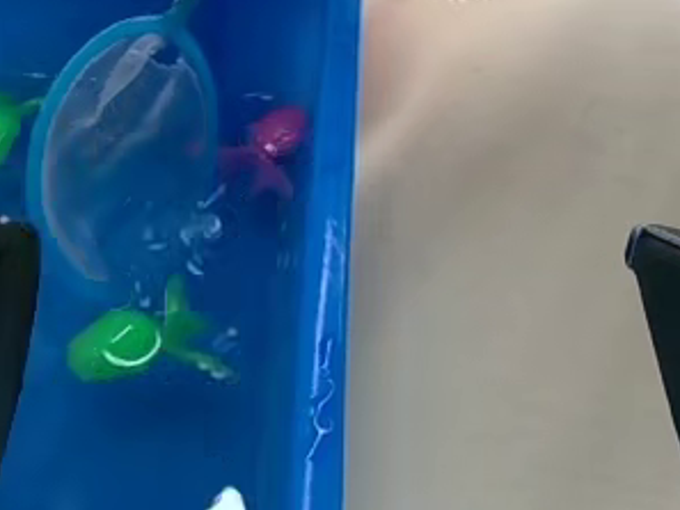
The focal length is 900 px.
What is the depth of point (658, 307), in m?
0.10
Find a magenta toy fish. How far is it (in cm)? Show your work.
Location: (275, 133)
Edge pixels: (252, 192), (269, 112)
Apparent size = √((269 - 252)² + (192 - 112)²) = 82 px
True size ≈ 2.4 cm
Depth = focal length · true size / apparent size = 900 · 2.4 / 82 = 26.3 cm
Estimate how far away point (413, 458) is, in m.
0.22
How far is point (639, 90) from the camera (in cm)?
34.4
